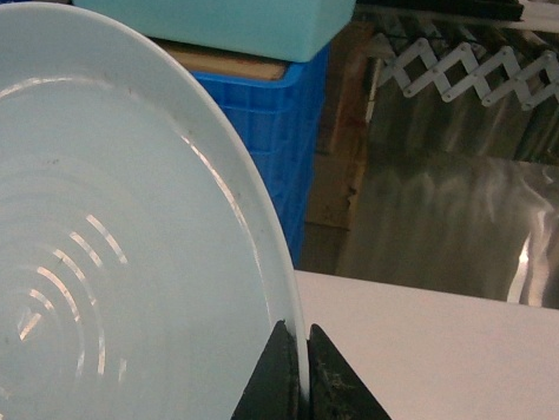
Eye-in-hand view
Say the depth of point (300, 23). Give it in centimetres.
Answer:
It's 47.6 cm away.
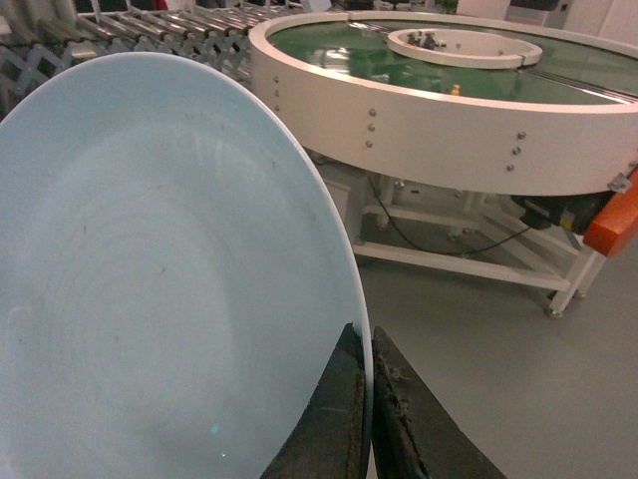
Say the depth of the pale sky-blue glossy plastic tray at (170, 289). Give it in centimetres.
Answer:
It's 13.5 cm away.
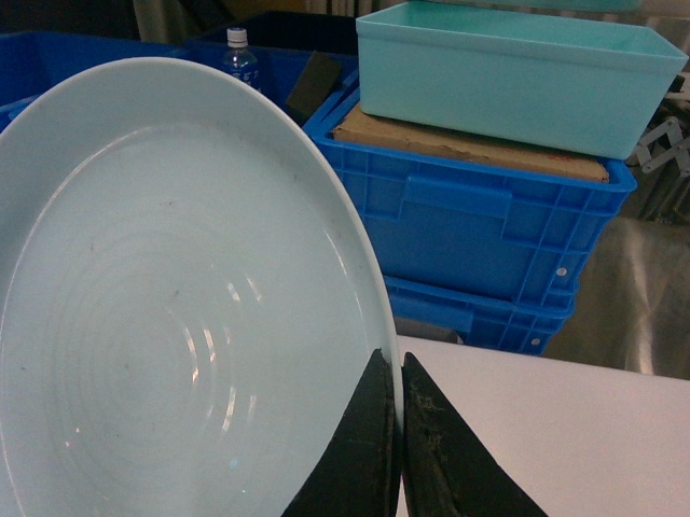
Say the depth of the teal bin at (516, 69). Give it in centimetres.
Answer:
It's 42.8 cm away.
